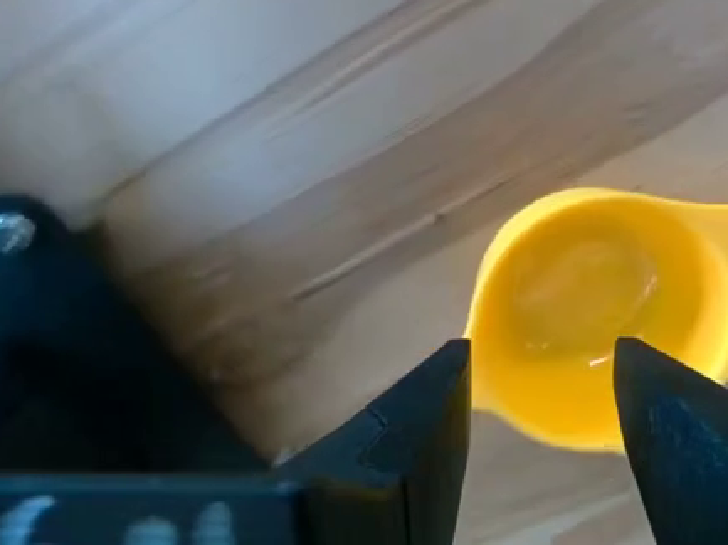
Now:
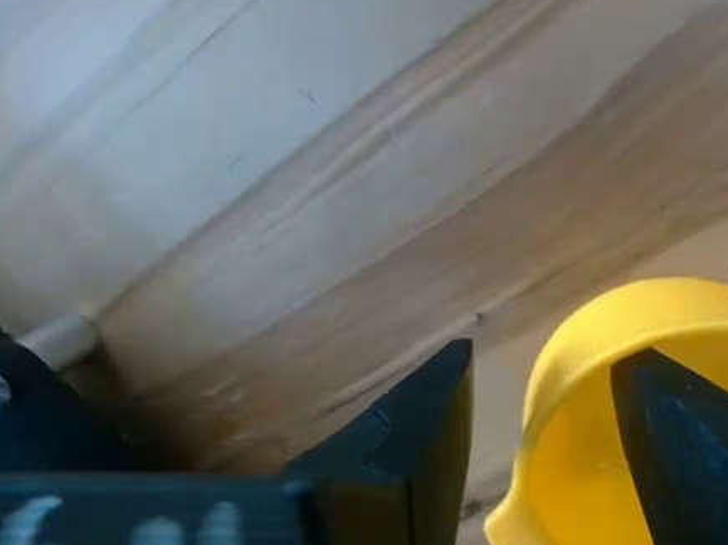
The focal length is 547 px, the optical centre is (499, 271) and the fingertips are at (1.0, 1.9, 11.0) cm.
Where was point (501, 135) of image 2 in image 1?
[466, 69]
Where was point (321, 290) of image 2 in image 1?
[310, 184]
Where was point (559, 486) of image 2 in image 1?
[498, 362]
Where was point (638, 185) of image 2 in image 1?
[569, 116]
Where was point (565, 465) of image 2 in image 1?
[500, 343]
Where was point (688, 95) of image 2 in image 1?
[605, 52]
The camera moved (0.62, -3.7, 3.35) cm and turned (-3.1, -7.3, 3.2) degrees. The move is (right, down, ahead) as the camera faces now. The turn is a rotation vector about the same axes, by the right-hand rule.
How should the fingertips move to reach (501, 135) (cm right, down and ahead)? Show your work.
In image 1: (466, 69)
Lens distortion: small
Without the rotation = (466, 69) rotated by (3.1, 7.3, -3.2) degrees = (523, 35)
Disparity in y = 35 - 135 = -100 px
Pixels from centre = 35 - 271 = -236 px
Depth = (focal length · move down - pixels from centre · move ahead) / disparity = (547 · (-3.7) - (-236) · 3.35) / (-100) = (-2023.9 - (-790.6)) / (-100) = -1233.3 / (-100) = 12.3 cm
Right of the camera = (x - centre x) · depth / focal length = (501 - 499) · 12.3 / 547 = 0.0 cm
Down from the camera = (y - centre y) · depth / focal length = (135 - 271) · 12.3 / 547 = -3.1 cm
Offset = (right, down, depth) - fingertips = (0.0, -3.1, 12.3) - (1.0, 1.9, 11.0) = (-1.0, -5.0, 1.3) cm
Between the fingers? no
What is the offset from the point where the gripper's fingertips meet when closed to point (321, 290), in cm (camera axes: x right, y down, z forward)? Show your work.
In image 1: (310, 184)
Lens distortion: small
Without the rotation = (310, 184) rotated by (3.1, 7.3, -3.2) degrees = (379, 166)
Disparity in y = 166 - 290 = -124 px
Pixels from centre = 166 - 271 = -105 px
Depth = (focal length · move down - pixels from centre · move ahead) / disparity = (547 · (-3.7) - (-105) · 3.35) / (-124) = (-2023.9 - (-351.75)) / (-124) = -1672.15 / (-124) = 13.5 cm
Right of the camera = (x - centre x) · depth / focal length = (321 - 499) · 13.5 / 547 = -4.4 cm
Down from the camera = (y - centre y) · depth / focal length = (290 - 271) · 13.5 / 547 = 0.5 cm
Offset = (right, down, depth) - fingertips = (-4.4, 0.5, 13.5) - (1.0, 1.9, 11.0) = (-5.4, -1.4, 2.5) cm
Between the fingers? no
